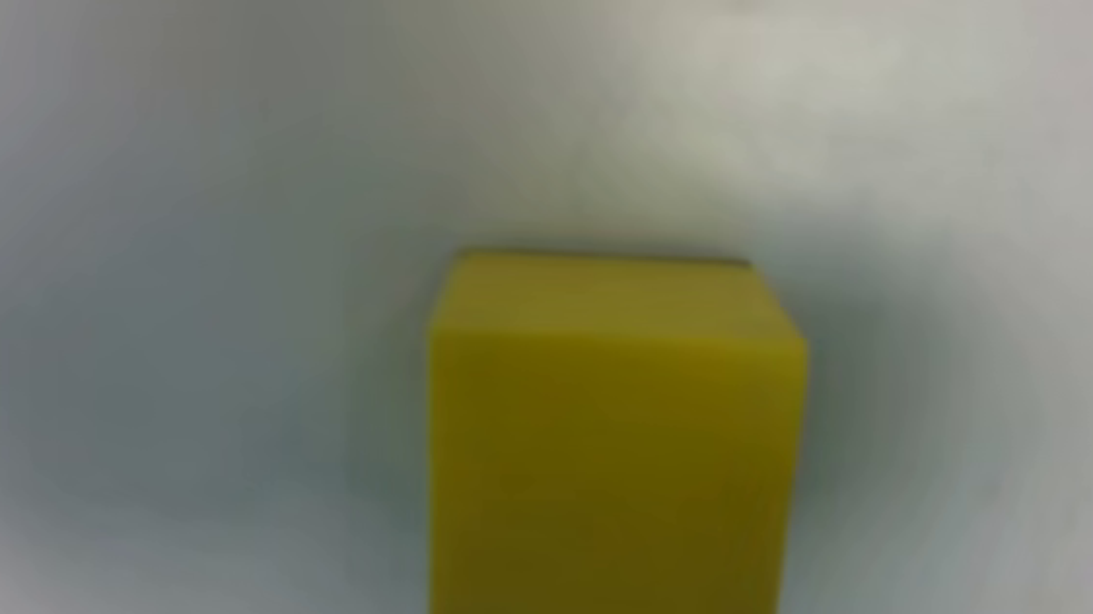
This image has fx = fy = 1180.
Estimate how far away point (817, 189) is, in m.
0.155
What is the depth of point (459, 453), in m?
0.127
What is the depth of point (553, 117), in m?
0.150
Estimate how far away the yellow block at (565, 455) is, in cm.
13.1
